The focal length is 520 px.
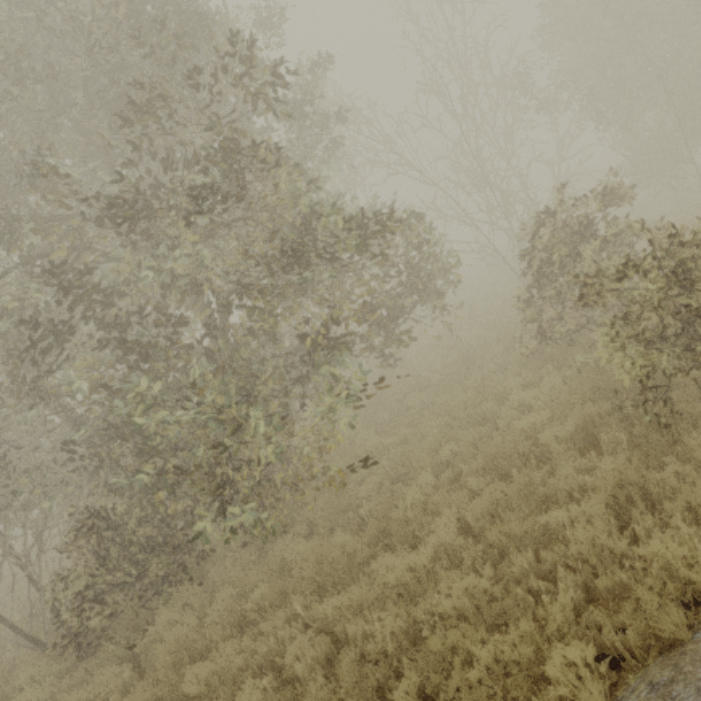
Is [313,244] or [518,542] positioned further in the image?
[313,244]

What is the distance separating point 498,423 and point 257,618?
4910mm

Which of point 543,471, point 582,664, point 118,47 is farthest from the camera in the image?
point 118,47

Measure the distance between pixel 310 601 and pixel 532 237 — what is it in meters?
7.04

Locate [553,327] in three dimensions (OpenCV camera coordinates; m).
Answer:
(4.18, -0.46, 10.15)

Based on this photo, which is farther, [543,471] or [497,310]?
[497,310]

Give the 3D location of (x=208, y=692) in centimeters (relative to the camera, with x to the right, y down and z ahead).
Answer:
(-170, 421, 656)

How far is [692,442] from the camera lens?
4907 mm

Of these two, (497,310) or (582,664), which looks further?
(497,310)

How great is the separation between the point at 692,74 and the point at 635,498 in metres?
15.2

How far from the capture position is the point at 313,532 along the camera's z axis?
9528 millimetres

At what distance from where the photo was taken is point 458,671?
4.29m

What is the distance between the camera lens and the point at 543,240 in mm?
8926

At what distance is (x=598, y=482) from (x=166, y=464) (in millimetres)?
6480

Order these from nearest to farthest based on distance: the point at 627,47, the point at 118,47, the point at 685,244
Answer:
the point at 685,244, the point at 118,47, the point at 627,47

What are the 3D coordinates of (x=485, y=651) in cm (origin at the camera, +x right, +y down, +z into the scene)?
(113, 249, 416)

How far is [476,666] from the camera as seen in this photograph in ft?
13.5

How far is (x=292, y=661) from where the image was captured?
589cm

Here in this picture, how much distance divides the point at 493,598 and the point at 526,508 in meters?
1.35

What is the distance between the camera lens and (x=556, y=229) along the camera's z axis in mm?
9302

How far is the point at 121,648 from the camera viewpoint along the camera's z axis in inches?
323

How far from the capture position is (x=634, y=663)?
379cm

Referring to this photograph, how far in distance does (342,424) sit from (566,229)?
18.1 ft
